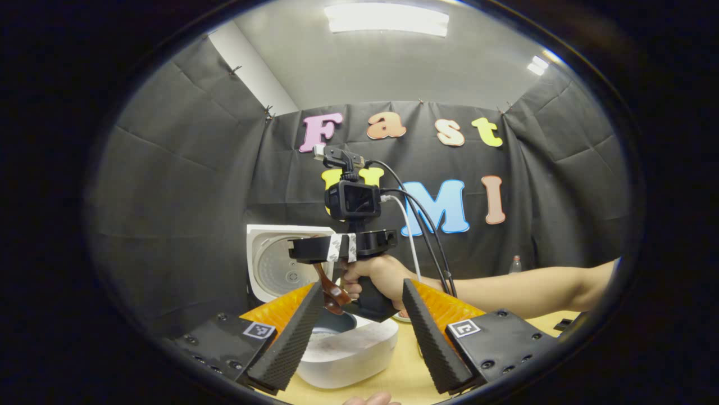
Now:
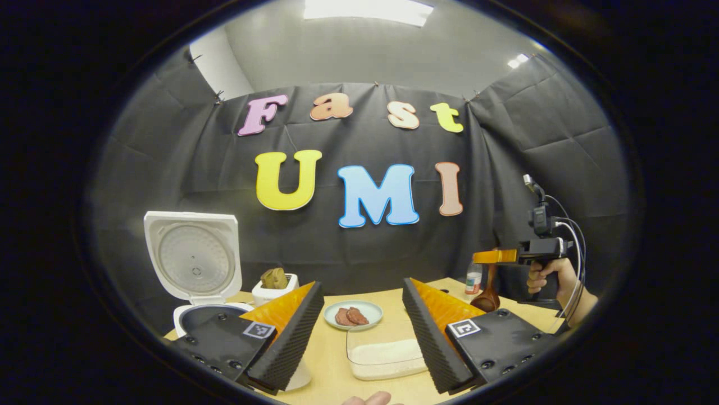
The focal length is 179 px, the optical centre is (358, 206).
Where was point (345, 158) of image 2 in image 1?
[404, 175]
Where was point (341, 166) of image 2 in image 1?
[401, 182]
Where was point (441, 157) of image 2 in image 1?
[485, 171]
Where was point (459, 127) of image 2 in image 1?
[499, 141]
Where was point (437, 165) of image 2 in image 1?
[483, 179]
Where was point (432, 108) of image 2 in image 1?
[474, 123]
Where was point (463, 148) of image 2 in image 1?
[504, 161]
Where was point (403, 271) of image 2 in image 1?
[455, 274]
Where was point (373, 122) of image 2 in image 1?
[425, 141]
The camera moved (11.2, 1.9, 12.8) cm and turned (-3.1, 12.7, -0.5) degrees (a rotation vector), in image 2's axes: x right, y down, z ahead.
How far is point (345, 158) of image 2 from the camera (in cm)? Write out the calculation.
Match in image 1: (404, 175)
Lens distortion: too large to triangulate
Estimated depth ≈ 86.9 cm
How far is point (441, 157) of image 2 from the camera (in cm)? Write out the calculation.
Match in image 1: (485, 171)
Lens distortion: too large to triangulate
Estimated depth ≈ 90.9 cm
